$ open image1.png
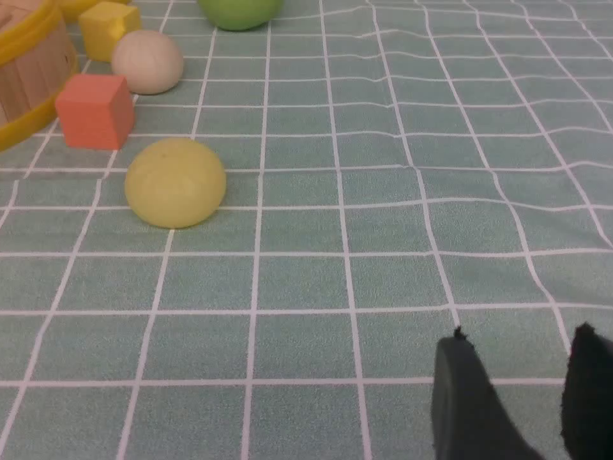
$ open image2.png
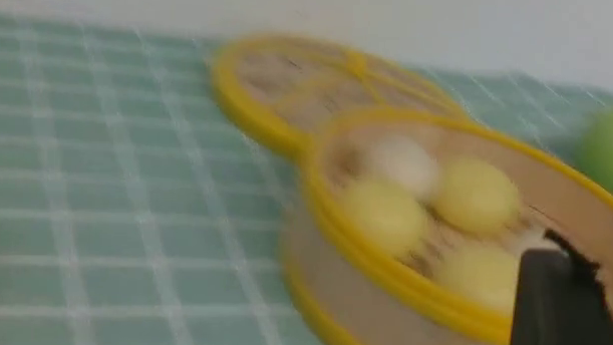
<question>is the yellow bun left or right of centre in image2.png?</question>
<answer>right</answer>
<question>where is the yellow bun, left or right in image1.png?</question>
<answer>left</answer>
